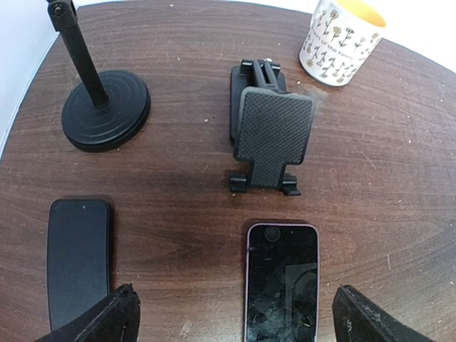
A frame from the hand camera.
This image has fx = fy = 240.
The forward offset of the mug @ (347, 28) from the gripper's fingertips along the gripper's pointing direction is 20.8 centimeters.
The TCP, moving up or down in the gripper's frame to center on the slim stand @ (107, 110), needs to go 5.9 centimeters up.
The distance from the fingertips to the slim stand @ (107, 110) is 23.7 centimeters.
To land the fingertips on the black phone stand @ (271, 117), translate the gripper 3.0 centimeters right, 5.1 centimeters up and 14.3 centimeters forward.
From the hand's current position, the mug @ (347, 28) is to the right.
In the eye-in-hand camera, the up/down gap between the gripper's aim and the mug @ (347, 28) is 15.4 centimeters up.
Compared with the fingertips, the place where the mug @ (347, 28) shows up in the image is higher.
